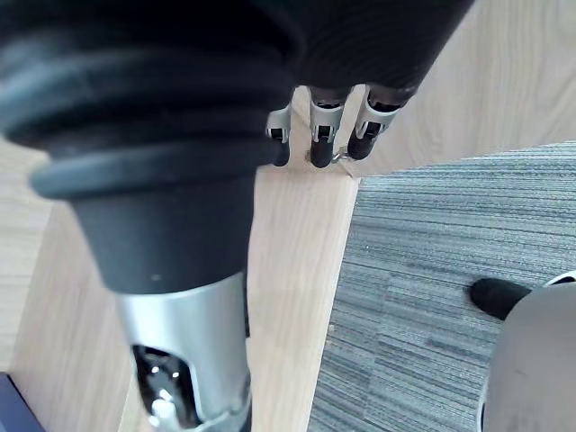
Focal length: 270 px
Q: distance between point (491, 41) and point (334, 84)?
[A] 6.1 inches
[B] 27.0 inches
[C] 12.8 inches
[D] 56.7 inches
[C]
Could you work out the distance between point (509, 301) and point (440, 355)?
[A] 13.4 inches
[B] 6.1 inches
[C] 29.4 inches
[B]
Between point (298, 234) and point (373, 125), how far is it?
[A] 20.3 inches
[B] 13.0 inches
[A]
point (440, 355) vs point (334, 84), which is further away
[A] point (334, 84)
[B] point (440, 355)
[B]
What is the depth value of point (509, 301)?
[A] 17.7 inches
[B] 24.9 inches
[A]
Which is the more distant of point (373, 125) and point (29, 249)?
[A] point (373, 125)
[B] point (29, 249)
[B]
